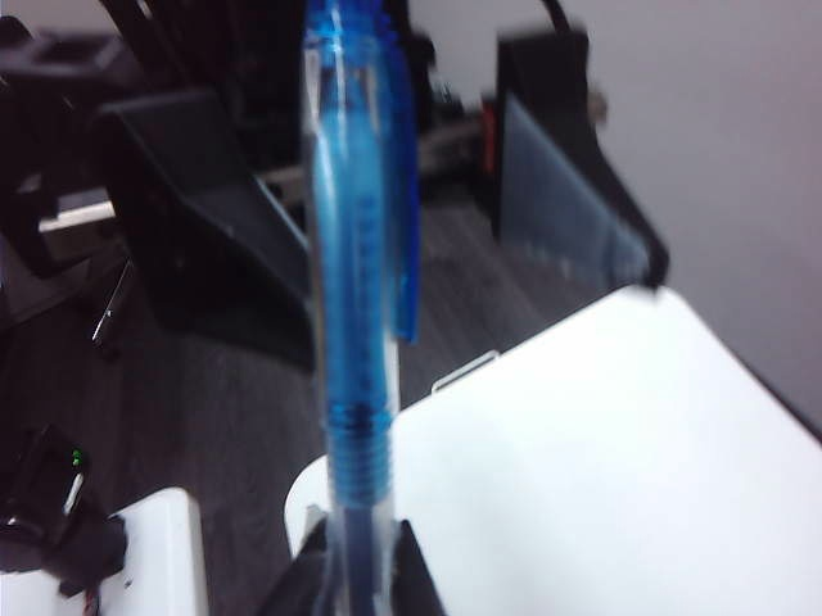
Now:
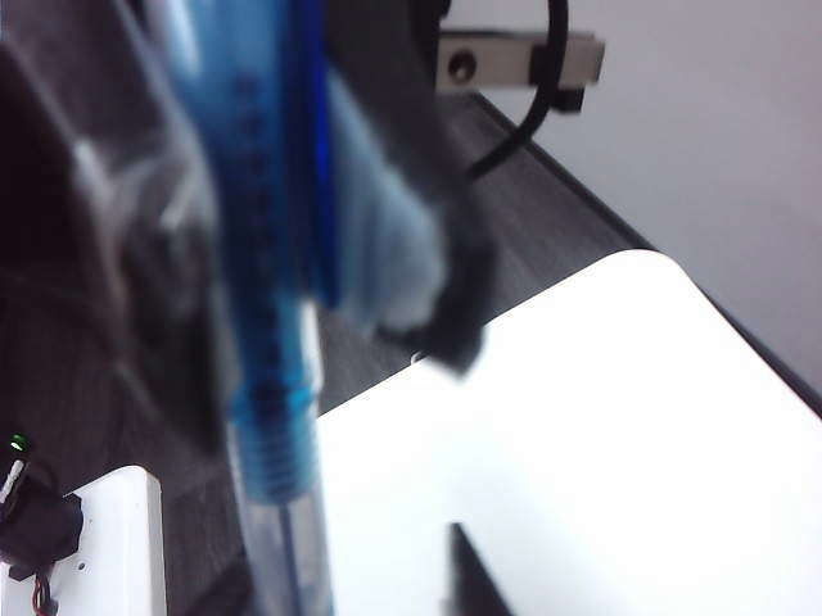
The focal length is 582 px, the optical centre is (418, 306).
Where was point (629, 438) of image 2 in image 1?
[646, 464]
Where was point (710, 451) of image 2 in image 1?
[722, 476]
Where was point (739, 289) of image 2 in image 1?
[739, 325]
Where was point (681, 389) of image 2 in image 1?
[693, 419]
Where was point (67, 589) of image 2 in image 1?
[115, 606]
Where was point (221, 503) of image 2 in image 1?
[229, 534]
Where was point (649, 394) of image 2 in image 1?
[663, 423]
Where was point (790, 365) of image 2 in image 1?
[790, 399]
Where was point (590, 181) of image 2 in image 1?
hidden
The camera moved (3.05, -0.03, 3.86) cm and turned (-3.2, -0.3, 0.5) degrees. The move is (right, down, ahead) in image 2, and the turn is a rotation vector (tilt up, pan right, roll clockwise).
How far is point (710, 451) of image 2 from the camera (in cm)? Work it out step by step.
Match in image 1: (722, 476)
Lens distortion: small
Without the rotation = (722, 476) rotated by (3.2, 0.3, -0.5) degrees = (723, 439)
Disparity in x = 723 − 710 = 13 px
Pixels from centre = 723 − 418 = 305 px
Depth = (focal length × move right − pixels from centre × move ahead) / disparity = (582 × 3.05 − 305 × 3.86) / 13 = (1775.1 − 1177.3) / 13 = 597.8 / 13 = 46.0 cm
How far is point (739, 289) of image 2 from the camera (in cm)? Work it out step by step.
Match in image 1: (739, 325)
Lens distortion: small
Without the rotation = (739, 325) rotated by (3.2, 0.3, -0.5) degrees = (743, 290)
Disparity in x = 743 − 739 = 4 px, too small to triangulate
Depth ≈ 119.1 cm
